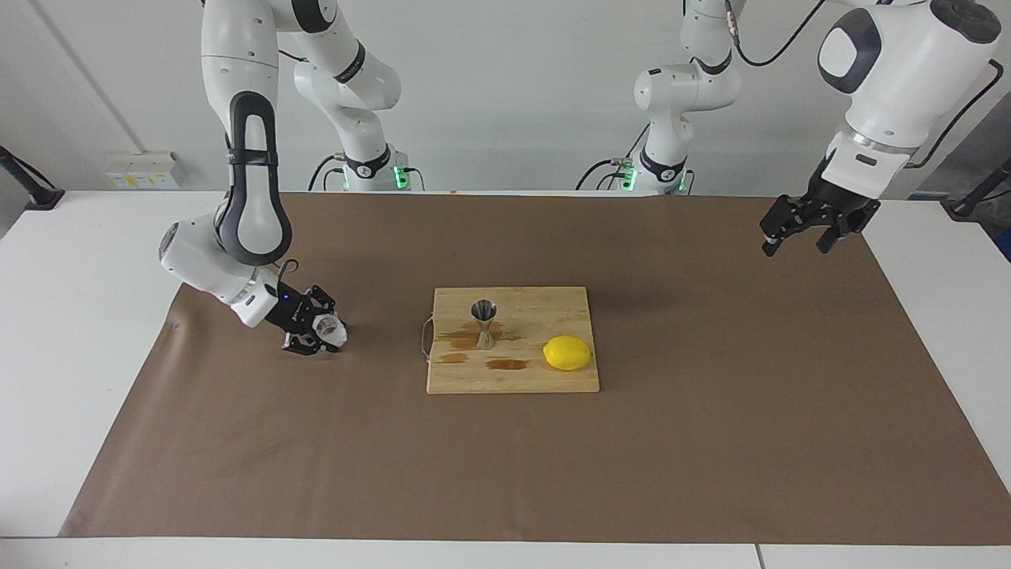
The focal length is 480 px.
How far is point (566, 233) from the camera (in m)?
1.177
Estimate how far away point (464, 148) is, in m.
1.902
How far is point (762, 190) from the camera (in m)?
2.098
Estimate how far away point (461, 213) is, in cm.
121.3
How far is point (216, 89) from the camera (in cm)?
72.4
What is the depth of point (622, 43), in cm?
156.5
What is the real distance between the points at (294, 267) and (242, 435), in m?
0.386
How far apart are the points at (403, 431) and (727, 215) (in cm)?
92.1
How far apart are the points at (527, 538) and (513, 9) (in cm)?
143.0
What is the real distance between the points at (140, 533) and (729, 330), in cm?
112.4
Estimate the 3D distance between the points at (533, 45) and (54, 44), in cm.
151.1
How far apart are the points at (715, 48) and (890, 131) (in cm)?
58.3
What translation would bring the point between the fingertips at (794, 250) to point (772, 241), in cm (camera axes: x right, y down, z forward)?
-5.2, -1.1, -3.6
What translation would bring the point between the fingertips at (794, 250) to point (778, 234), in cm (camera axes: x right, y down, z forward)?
-5.1, -2.0, -4.7
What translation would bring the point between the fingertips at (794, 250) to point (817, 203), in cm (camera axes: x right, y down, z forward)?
-2.3, -5.7, -9.0
